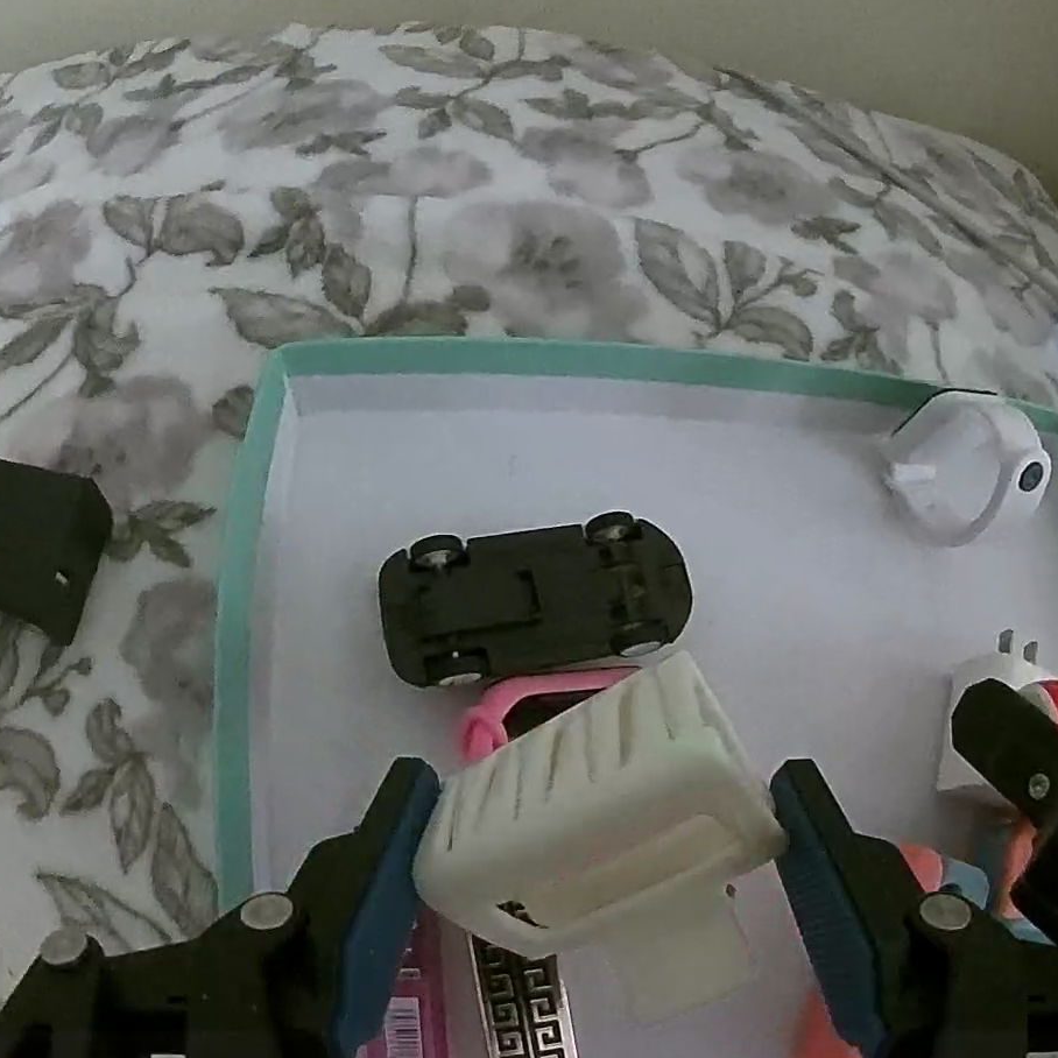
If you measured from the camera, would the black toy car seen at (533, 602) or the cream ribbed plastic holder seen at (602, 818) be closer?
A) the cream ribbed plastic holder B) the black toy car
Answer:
A
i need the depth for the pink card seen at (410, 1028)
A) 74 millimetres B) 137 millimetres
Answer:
B
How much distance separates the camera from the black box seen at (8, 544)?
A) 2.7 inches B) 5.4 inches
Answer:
B
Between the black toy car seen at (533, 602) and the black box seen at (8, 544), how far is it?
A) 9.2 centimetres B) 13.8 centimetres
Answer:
B
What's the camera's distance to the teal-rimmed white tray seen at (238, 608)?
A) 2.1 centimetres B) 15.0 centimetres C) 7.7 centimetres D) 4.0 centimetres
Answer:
B
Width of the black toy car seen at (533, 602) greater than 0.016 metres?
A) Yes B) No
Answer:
A
